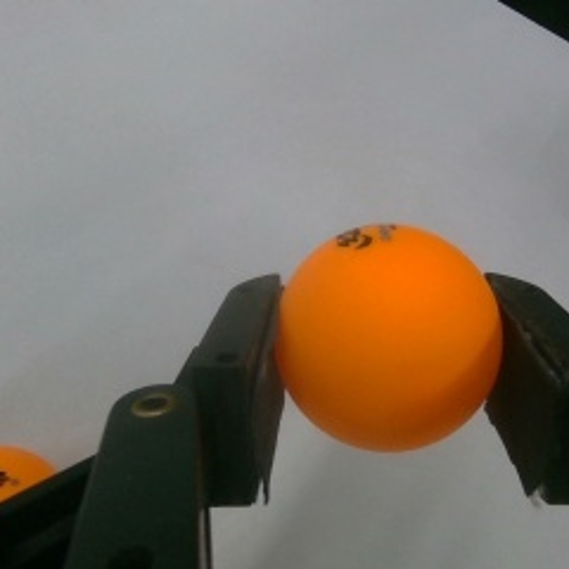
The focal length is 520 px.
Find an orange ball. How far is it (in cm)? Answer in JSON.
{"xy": [390, 337], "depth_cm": 6.7}
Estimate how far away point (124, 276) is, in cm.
19.5
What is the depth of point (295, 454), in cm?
17.3
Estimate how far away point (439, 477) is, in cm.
18.1
